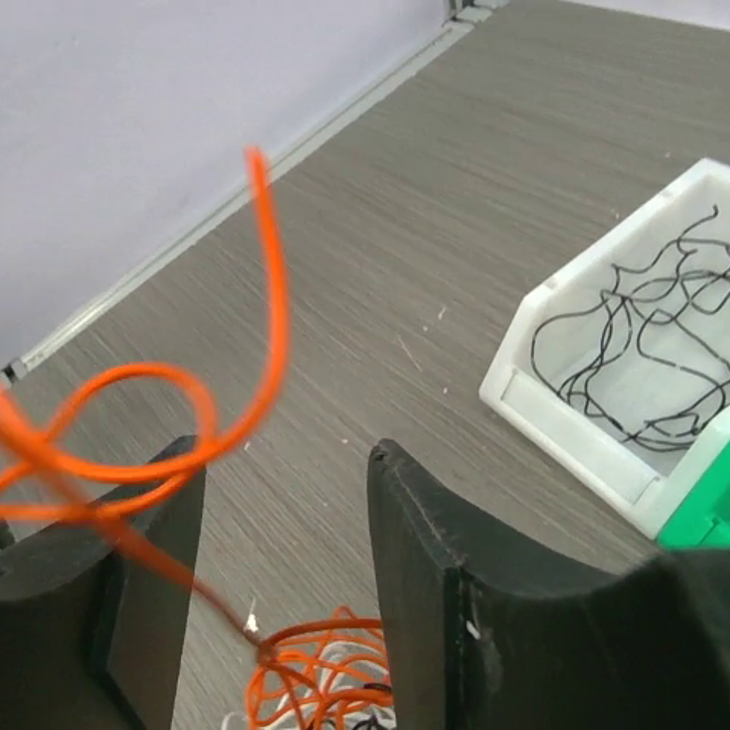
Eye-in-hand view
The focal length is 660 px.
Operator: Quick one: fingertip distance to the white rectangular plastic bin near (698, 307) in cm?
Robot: 35.8
